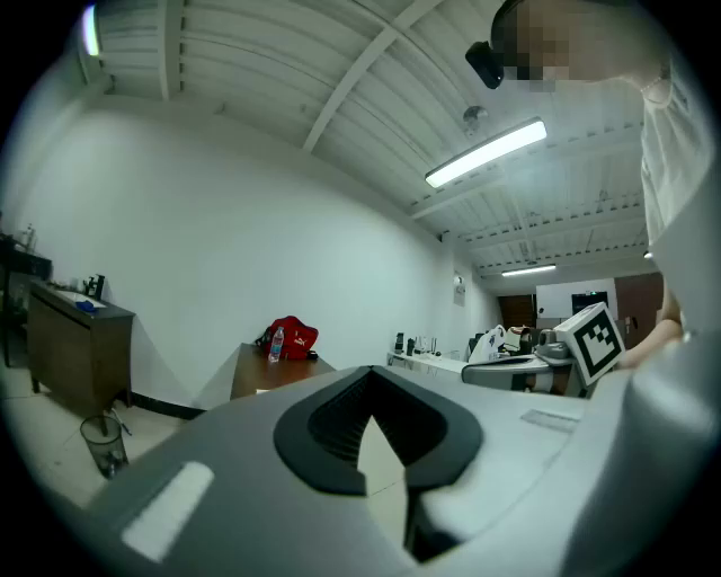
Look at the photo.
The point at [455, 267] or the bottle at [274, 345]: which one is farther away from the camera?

point at [455, 267]

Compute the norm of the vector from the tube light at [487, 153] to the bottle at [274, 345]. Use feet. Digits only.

7.0

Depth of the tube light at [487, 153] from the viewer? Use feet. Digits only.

3.3

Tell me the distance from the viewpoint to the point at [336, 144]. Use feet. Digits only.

5.0

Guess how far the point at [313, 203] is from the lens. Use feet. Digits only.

5.0

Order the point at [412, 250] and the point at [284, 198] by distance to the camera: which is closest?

point at [284, 198]

